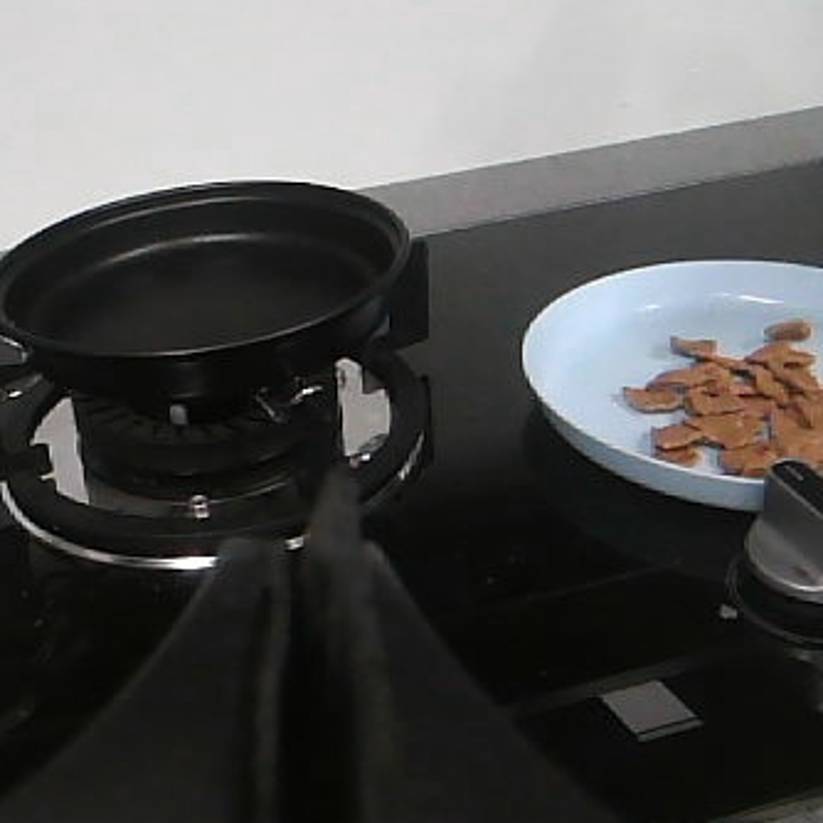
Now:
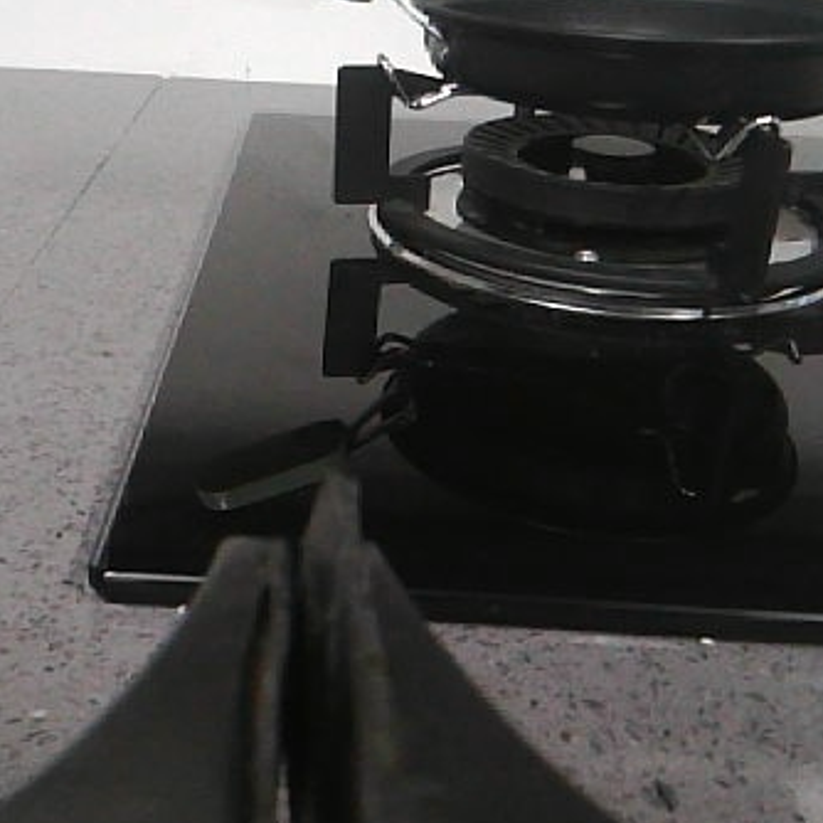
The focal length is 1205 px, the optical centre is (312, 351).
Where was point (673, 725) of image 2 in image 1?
out of view
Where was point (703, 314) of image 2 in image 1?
[304, 540]
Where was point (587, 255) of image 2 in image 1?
[198, 502]
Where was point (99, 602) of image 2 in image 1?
out of view
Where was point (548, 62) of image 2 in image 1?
[117, 373]
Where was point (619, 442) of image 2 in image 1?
hidden
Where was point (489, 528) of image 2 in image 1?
out of view
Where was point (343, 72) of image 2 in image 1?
out of view
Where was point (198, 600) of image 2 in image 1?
on the gripper
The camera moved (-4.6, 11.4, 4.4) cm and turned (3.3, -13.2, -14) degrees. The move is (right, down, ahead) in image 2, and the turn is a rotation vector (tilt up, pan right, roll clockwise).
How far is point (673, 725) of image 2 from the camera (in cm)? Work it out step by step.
In image 1: out of view, so can't triangulate
Depth by eye ≈ 22.3 cm
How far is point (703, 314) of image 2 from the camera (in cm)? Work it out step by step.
In image 1: (304, 540)
Lens distortion: small
Corrected for the turn = (304, 540) rotated by (-3.3, 13.2, 14) degrees = (528, 643)
Shift in y = 643 − 314 = 329 px
Pixels from centre = 643 − 351 = 292 px
Depth = (focal length × move down − pixels from centre × move ahead) ÷ shift = (1205 × 11.4 − 292 × 4.4) ÷ 329 = (13737 − 1284.8) ÷ 329 = 12452.2 ÷ 329 = 37.8 cm
